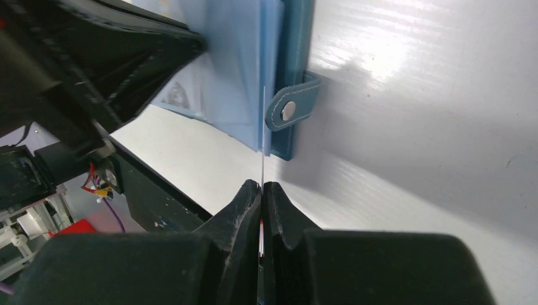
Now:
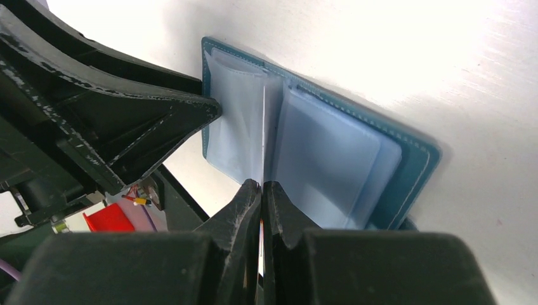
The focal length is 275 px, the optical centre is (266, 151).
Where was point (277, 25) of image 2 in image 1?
out of view
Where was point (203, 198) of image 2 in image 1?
[150, 155]
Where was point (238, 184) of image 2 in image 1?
[170, 118]
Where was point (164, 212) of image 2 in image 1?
[124, 195]
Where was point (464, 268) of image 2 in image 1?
on the gripper
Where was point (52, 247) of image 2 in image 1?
on the gripper
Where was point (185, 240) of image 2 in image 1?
on the gripper
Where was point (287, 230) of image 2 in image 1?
on the gripper
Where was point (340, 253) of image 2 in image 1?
on the gripper
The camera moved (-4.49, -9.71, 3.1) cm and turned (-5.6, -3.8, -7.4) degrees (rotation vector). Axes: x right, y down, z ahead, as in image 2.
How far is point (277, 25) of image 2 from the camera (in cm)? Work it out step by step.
In image 1: out of view, so can't triangulate
Estimated depth ≈ 14.2 cm
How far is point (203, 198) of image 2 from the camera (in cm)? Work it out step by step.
In image 1: (150, 155)
Lens distortion: small
Corrected for the turn = (150, 155) rotated by (5.6, 3.8, 7.4) degrees = (172, 115)
Shift in y = 115 − 198 = -83 px
Pixels from centre = 115 − 151 = -36 px
Depth = (focal length × move down − pixels from centre × move ahead) ÷ shift = (275 × (-9.71) − (-36) × 3.1) ÷ (-83) = (-2670.25 − (-111.6)) ÷ (-83) = -2558.65 ÷ (-83) = 30.8 cm
